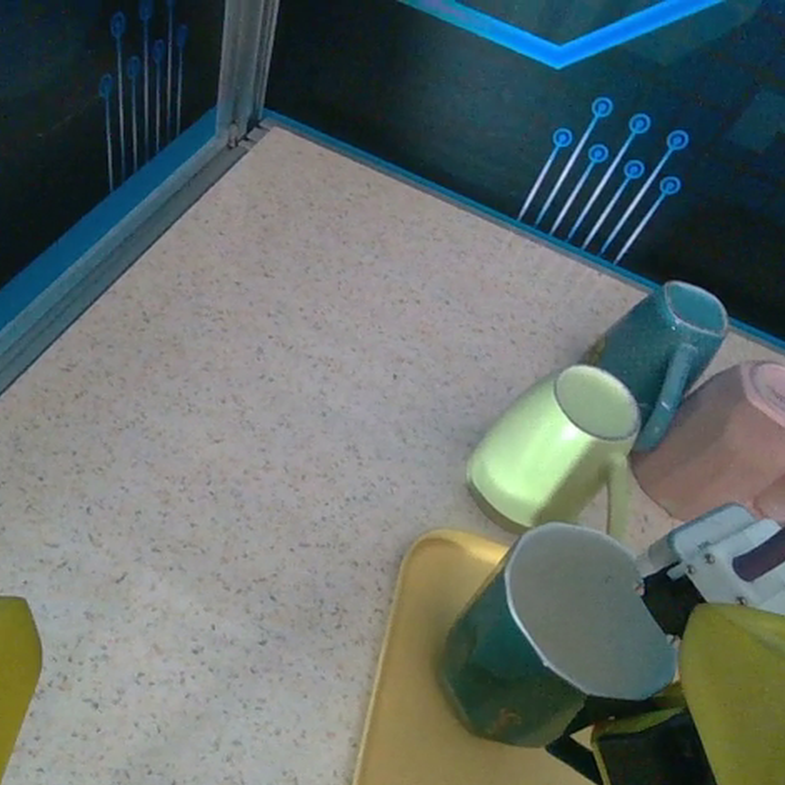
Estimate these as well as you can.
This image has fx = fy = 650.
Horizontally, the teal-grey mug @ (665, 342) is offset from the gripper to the right.
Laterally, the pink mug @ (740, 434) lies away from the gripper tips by 24.7 cm to the right.
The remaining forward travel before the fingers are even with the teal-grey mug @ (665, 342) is 36.5 cm.
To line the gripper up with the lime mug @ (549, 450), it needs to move 11.3 cm to the right.
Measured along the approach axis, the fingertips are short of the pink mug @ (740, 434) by 29.8 cm.
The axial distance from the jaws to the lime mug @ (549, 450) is 26.3 cm.
